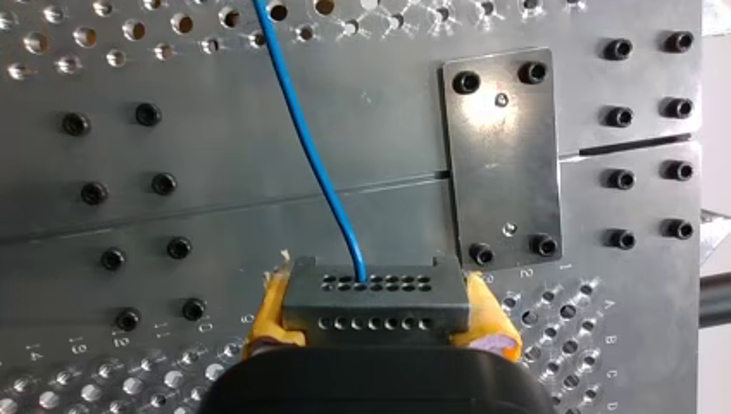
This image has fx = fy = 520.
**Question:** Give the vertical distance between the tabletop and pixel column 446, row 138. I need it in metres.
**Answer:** Approximately 0.000 meters.

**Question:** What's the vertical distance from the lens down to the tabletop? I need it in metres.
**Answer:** Approximately 0.239 meters.

